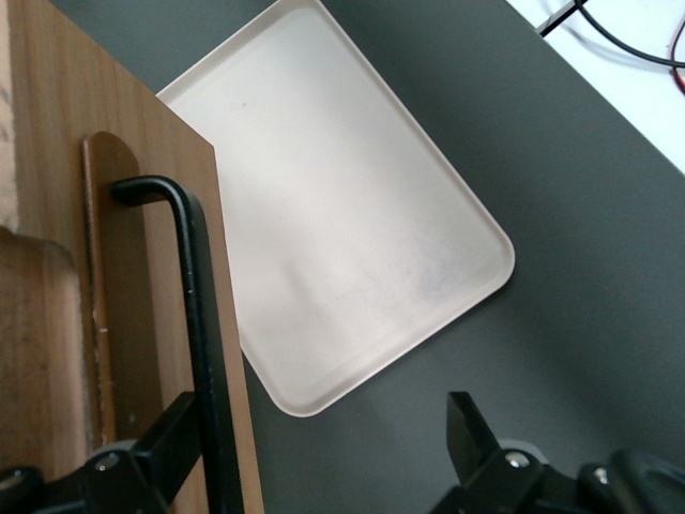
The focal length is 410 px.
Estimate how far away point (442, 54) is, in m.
0.422
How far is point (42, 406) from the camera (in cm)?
12.3
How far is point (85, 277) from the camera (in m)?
0.137
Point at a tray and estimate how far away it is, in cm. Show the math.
Location: (362, 245)
Edges: (206, 56), (411, 348)
Size in pixels = sqrt((411 - 206)**2 + (348 - 56)**2) = 357 px
Real size ~ 38.4 cm
Depth = focal length * real size / size in pixels = 410 * 38.4 / 357 = 44.1 cm
